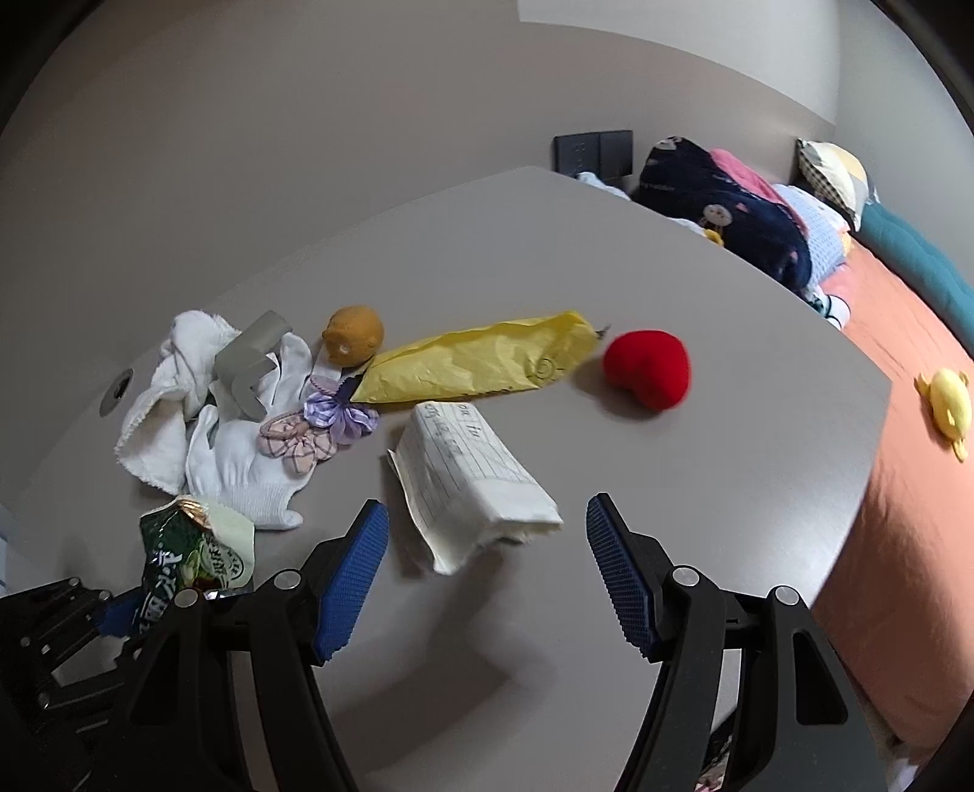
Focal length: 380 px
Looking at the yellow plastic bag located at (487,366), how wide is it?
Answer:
Something like 0.036 meters.
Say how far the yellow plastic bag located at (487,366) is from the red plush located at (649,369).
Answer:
Looks like 0.082 meters.
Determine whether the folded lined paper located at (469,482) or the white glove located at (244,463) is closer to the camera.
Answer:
The folded lined paper is the nearer one.
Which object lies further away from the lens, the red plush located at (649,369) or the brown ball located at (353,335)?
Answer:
That would be the brown ball.
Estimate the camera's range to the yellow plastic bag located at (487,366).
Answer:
Roughly 0.194 meters.
